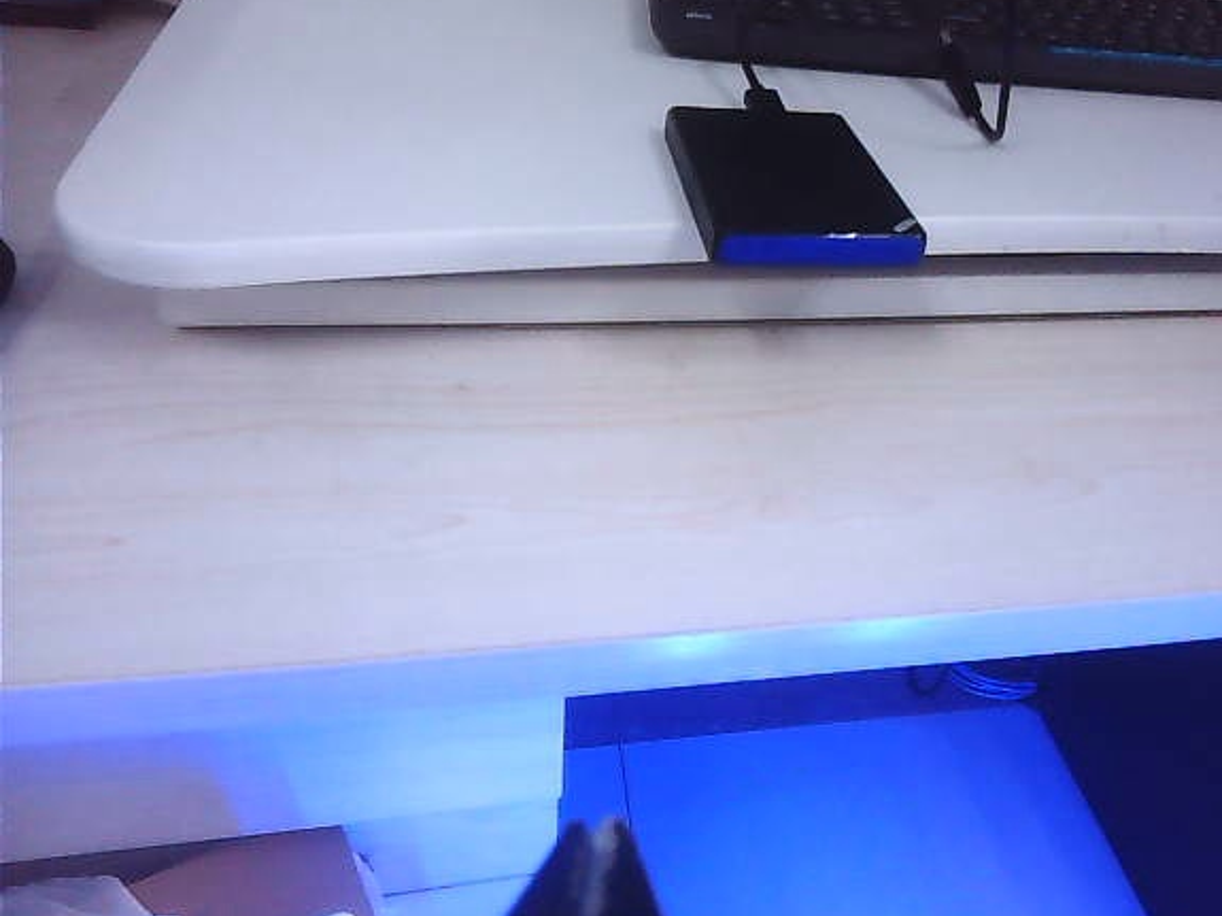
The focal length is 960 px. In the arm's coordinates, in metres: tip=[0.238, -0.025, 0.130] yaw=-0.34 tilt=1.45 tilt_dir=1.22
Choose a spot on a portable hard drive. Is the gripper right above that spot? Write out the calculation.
Portable hard drive: pixel (791, 188)
Going straight down, the gripper lands: below the picture
Gap right in the picture ≈ 0.046 m
Gap up in the picture ≈ 0.307 m
Picture right, in the arm's axes = (cos(yaw), sin(yaw)) = (cos(-0.34), sin(-0.34)) = (0.943, -0.333)
Picture up, in the arm's axes = (-sin(yaw), cos(yaw)) = (0.333, 0.943)
Move = gap right * picture right + gap up * picture up = 0.046 * (0.943, -0.333) + 0.307 * (0.333, 0.943) = (0.146, 0.274) m
Goal = tip + move = (0.238, -0.025) + (0.146, 0.274) = (0.384, 0.249) m
Distance to move = sqrt(0.146^2 + 0.274^2) = 0.310 m
Lined up (within 0.02 m)? 0.310 >= 0.02, so no
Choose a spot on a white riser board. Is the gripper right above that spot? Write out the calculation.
White riser board: pixel (385, 143)
Going straight down, the gripper lands: below the picture
Gap right in the picture ≈ -0.115 m
Gap up in the picture ≈ 0.334 m
Picture right, in the arm's axes = (cos(yaw), sin(yaw)) = (cos(-0.34), sin(-0.34)) = (0.943, -0.333)
Picture up, in the arm's axes = (-sin(yaw), cos(yaw)) = (0.333, 0.943)
Move = gap right * picture right + gap up * picture up = -0.115 * (0.943, -0.333) + 0.334 * (0.333, 0.943) = (0.003, 0.353) m
Goal = tip + move = (0.238, -0.025) + (0.003, 0.353) = (0.241, 0.328) m
Distance to move = sqrt(0.003^2 + 0.353^2) = 0.353 m
Lined up (within 0.02 m)? 0.353 >= 0.02, so no
